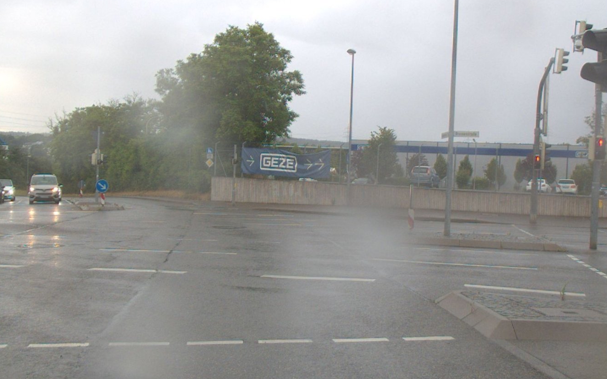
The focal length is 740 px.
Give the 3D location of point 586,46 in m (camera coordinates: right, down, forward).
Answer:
(2.49, -1.21, 6.54)

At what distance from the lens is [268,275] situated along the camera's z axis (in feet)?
38.7

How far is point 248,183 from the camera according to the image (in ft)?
147

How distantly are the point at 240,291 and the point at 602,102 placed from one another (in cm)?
540

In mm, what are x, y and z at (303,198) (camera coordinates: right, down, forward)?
(27, 498, 41867)

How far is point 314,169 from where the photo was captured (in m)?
41.5

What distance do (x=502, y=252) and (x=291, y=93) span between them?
34.4 meters

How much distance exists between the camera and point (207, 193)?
52.2 m

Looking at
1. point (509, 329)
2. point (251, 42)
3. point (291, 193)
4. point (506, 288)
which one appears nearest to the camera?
point (509, 329)

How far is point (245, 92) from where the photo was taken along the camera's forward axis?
4784 centimetres

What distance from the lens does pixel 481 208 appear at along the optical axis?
35169 mm

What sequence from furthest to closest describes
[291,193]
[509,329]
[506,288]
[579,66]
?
1. [291,193]
2. [506,288]
3. [509,329]
4. [579,66]

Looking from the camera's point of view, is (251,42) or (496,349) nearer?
(496,349)

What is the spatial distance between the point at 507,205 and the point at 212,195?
64.2 feet

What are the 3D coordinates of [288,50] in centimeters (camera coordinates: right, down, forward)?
(-103, -909, 5055)

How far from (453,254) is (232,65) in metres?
32.6

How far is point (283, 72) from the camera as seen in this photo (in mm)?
53363

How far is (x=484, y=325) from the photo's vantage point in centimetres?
776

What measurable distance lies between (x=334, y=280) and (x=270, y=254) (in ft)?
13.9

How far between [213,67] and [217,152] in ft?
19.6

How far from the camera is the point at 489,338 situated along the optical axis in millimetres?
7289

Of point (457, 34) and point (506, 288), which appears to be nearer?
point (506, 288)

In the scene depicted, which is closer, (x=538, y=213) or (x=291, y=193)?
(x=538, y=213)
